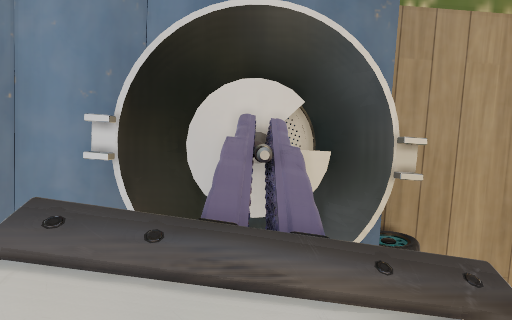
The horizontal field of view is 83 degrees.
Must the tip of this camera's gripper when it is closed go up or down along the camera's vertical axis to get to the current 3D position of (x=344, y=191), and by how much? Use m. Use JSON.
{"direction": "down", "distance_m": 0.048}

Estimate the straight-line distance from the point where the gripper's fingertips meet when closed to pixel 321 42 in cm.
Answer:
9.1

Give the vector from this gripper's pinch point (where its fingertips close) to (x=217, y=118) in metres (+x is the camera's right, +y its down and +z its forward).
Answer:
(-0.035, -0.014, 0.029)

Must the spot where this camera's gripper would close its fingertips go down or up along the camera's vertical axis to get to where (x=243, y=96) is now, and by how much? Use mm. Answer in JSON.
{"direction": "up", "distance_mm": 32}

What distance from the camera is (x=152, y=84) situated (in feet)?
0.748

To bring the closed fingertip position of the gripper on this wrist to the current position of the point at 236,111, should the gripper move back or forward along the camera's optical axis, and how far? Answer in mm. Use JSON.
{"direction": "forward", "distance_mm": 31}

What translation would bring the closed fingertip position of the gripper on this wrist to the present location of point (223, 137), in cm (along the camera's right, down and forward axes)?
(-3.0, 0.2, 2.9)

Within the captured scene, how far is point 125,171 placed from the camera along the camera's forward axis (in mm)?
220

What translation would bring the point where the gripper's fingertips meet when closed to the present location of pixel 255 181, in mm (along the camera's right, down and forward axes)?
(-4, 37, 24)

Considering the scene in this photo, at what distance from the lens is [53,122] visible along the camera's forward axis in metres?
0.342

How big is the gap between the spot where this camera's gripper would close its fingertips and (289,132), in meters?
0.103

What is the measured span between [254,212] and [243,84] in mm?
105

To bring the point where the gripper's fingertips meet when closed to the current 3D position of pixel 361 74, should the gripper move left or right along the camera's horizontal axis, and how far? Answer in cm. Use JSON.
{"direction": "right", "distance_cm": 8.0}

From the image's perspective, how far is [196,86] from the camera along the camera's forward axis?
26.6 centimetres

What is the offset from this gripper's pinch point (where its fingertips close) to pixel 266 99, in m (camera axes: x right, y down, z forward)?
(0.005, -0.030, 0.034)

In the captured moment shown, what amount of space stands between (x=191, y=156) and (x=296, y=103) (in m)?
0.099

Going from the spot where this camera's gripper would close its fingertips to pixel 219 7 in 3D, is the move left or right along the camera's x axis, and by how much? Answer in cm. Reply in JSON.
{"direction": "left", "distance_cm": 3.0}

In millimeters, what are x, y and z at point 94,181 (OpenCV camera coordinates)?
(-195, 26, 349)

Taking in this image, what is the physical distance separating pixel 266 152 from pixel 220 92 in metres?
0.116

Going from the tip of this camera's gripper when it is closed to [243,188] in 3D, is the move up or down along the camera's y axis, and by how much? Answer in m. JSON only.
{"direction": "down", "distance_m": 0.032}
